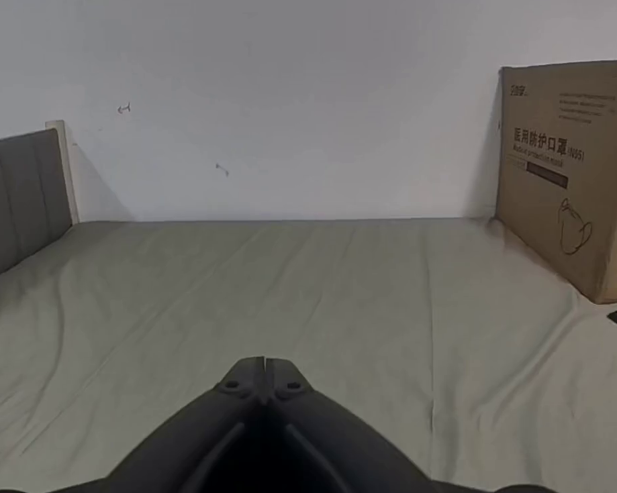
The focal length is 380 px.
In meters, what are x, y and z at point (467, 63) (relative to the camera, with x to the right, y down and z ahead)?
(0.517, -0.556, 1.051)

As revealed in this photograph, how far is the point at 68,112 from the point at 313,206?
930mm

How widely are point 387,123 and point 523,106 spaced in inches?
16.60

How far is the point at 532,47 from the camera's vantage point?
1.015 meters

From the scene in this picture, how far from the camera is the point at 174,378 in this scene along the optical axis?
1.733 feet

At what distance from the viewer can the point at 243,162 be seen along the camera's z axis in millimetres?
1180

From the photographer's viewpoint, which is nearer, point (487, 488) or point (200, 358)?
point (487, 488)

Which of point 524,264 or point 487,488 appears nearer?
point 487,488

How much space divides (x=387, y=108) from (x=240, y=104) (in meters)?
0.459

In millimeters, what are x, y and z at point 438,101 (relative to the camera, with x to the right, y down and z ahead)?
(415, -440, 1101)

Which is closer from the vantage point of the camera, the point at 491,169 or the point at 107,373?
the point at 107,373

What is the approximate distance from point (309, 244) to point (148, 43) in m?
0.818

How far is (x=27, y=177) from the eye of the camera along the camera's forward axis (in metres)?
0.941

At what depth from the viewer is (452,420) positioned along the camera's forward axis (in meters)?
0.449

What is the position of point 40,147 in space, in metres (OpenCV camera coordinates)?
(-0.858, -0.305, 0.995)

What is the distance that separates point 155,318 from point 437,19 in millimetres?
1130

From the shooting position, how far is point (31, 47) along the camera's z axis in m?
1.006

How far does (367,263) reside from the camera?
0.904 m

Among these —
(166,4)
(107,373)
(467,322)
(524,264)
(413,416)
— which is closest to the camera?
(413,416)

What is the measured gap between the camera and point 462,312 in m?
0.687

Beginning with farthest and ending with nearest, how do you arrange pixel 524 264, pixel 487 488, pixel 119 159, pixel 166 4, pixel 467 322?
1. pixel 119 159
2. pixel 166 4
3. pixel 524 264
4. pixel 467 322
5. pixel 487 488

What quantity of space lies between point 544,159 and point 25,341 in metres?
1.254

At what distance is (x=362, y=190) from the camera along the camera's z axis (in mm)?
1209
